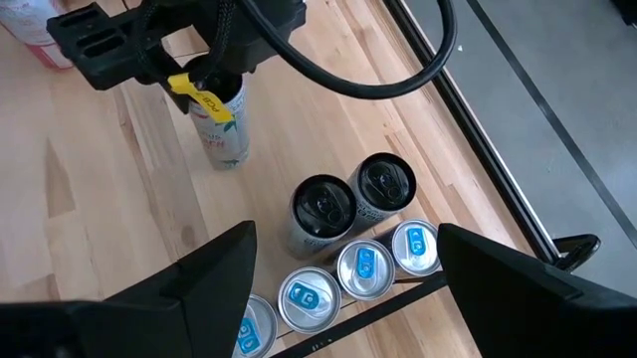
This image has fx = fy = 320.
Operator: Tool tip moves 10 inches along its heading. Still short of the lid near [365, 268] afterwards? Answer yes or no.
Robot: no
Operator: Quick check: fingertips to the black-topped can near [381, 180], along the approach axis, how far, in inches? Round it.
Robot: 7 inches
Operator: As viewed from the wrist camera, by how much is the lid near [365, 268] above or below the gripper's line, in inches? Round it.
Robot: down: 5 inches
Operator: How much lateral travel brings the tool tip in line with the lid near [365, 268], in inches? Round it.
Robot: right: 1 inch
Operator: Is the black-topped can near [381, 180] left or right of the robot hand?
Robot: right
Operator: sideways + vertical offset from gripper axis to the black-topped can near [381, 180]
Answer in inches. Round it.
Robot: right: 2 inches; down: 2 inches
